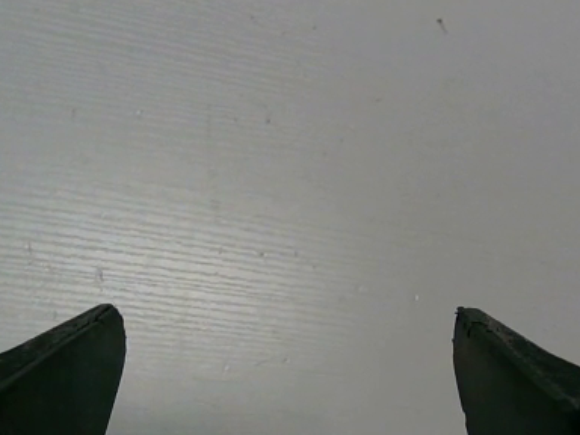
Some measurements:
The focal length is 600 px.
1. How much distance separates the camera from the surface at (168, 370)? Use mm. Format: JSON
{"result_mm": 275}
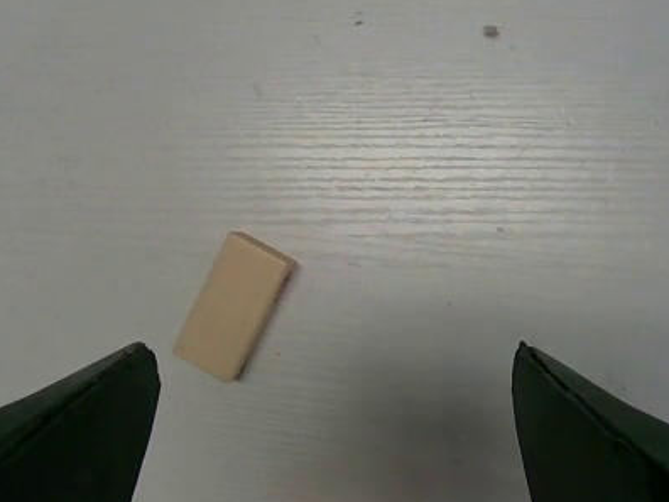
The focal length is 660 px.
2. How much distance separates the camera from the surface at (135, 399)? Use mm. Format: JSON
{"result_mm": 136}
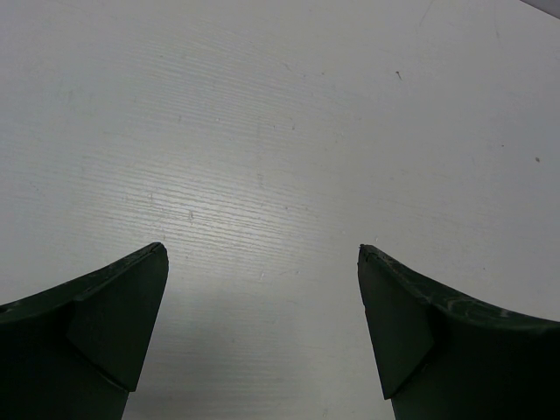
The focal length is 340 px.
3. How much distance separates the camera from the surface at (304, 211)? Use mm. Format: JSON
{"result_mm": 297}
